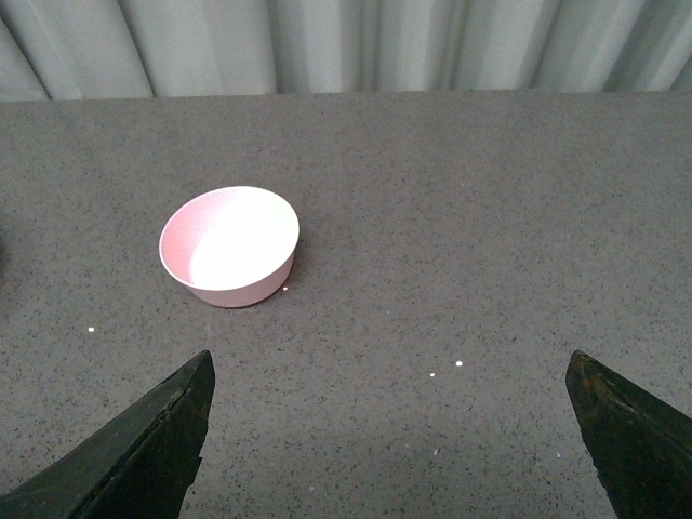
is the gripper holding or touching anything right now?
no, nothing

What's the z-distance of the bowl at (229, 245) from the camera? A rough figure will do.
43 cm.

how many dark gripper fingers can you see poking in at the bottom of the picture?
there are two of them.

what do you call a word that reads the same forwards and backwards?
it's called a palindrome.

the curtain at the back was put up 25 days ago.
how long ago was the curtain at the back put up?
it was put up 25 days ago.

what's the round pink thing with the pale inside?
it's a bowl.

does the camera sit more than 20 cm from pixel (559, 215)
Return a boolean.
True

